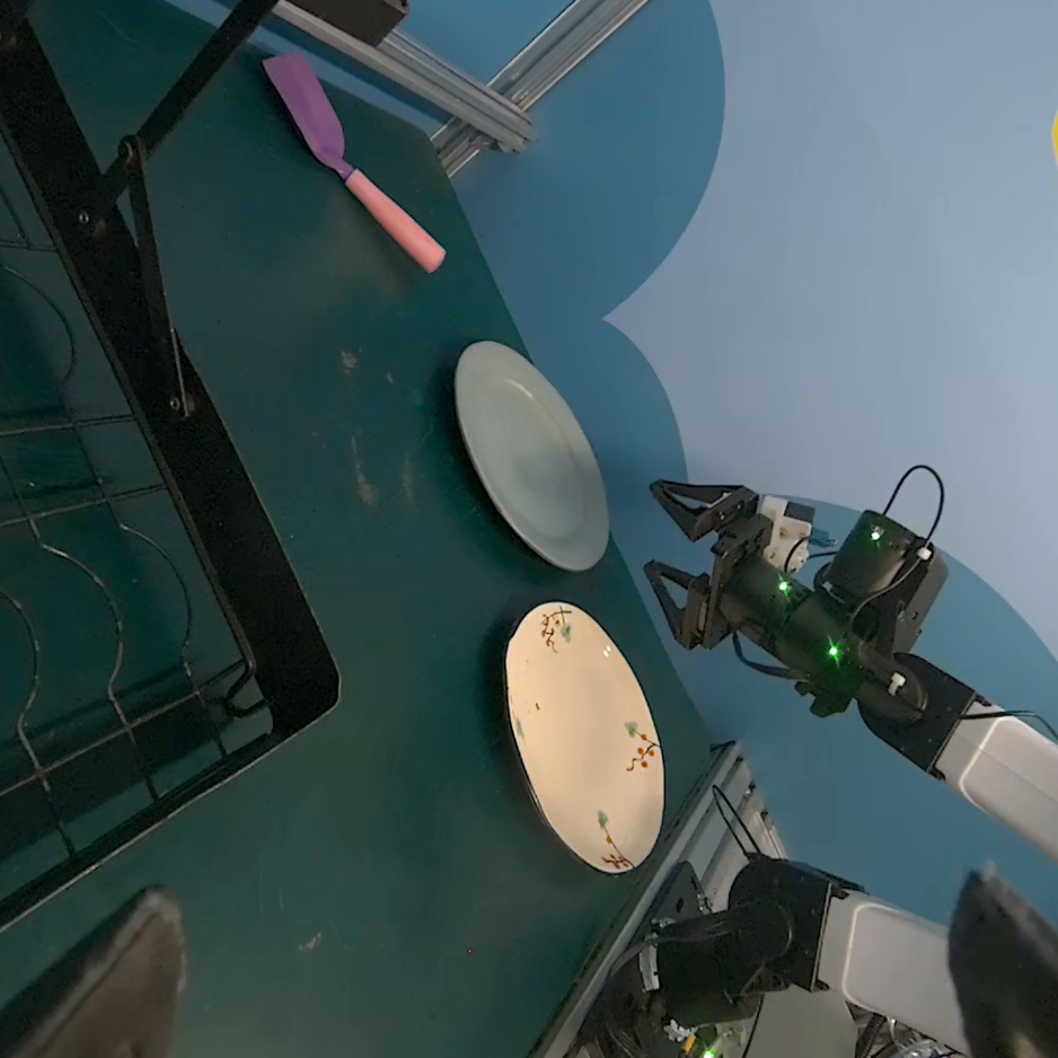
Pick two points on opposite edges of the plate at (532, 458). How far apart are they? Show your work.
Real span ≈ 22.0 cm
Opposite edges: (474, 344), (589, 567)
Apparent span = √((589 - 474)² + (567 - 344)²) = 251 px
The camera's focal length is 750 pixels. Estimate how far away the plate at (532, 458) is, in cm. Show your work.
Depth = focal length × real span / apparent span = 750 × 22.0 / 251 = 65.7 cm
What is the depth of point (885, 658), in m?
0.51
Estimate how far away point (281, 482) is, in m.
0.46
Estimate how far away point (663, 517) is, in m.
0.86
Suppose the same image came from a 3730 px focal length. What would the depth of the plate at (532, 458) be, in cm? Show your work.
Depth = focal length × real span / apparent span = 3730 × 22.0 / 251 = 326.9 cm
